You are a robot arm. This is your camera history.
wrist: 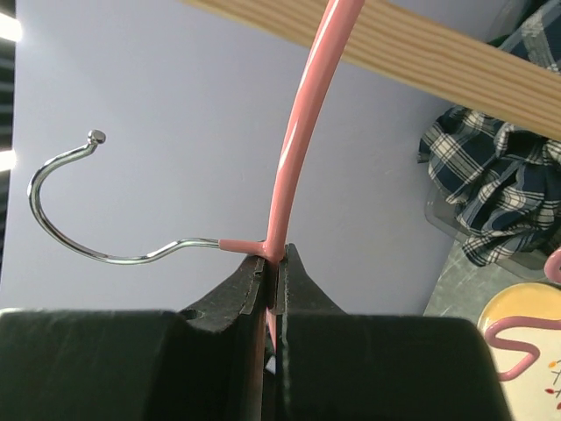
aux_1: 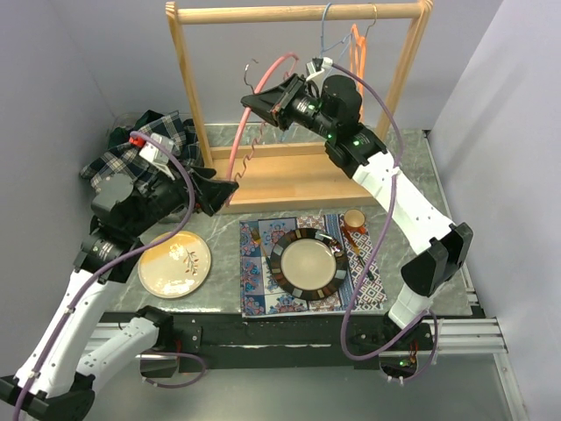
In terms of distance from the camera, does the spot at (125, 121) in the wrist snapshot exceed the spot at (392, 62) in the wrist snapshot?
Yes

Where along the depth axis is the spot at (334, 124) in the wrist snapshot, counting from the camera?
65 centimetres

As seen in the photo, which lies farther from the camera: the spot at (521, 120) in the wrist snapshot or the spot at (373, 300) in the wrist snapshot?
The spot at (373, 300) in the wrist snapshot

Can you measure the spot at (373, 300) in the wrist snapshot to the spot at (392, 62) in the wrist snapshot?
61 centimetres

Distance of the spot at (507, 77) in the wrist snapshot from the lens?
27 centimetres

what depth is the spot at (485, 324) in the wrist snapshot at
58 centimetres

